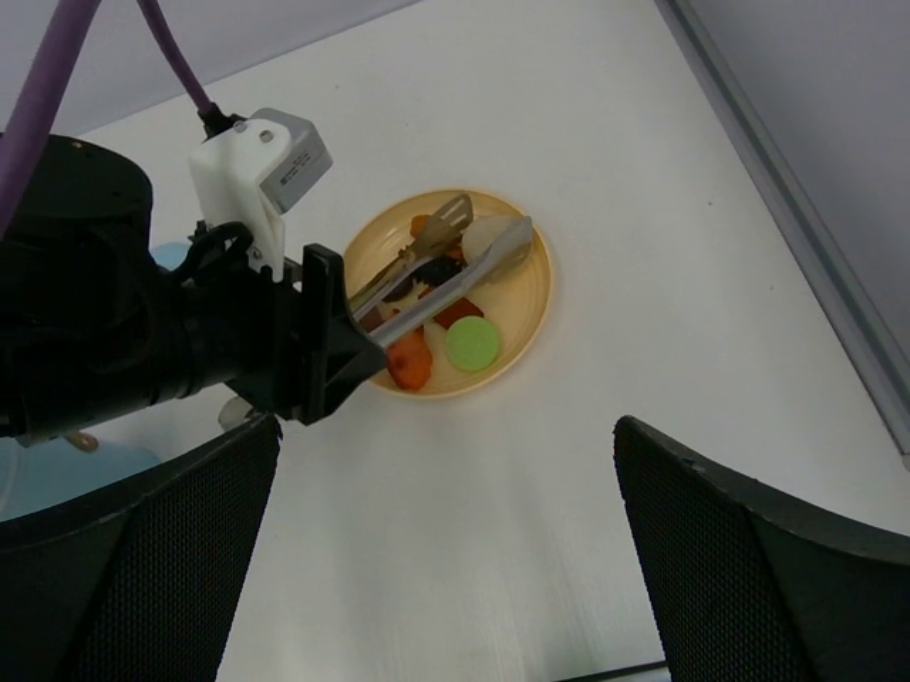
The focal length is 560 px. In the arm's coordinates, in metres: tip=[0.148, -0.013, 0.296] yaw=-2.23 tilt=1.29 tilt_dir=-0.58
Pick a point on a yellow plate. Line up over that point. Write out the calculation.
Yellow plate: pixel (514, 304)
Spot straight below the gripper: (544, 526)
Offset right in the image: about -0.015 m
Offset up in the image: about 0.179 m
Image right, in the arm's axes = (cos(yaw), sin(yaw)) = (cos(-2.23), sin(-2.23)) = (-0.612, -0.790)
Image up, in the arm's axes = (-sin(yaw), cos(yaw)) = (0.790, -0.612)
Move = offset right * image right + offset up * image up = -0.015 * (-0.612, -0.790) + 0.179 * (0.790, -0.612) = (0.151, -0.098) m
New position = tip + move = (0.148, -0.013) + (0.151, -0.098) = (0.299, -0.111) m
Length of the move = sqrt(0.151^2 + (-0.098)^2) = 0.180 m
Lined up before moving (within 0.02 m)? 0.180 >= 0.02, so no
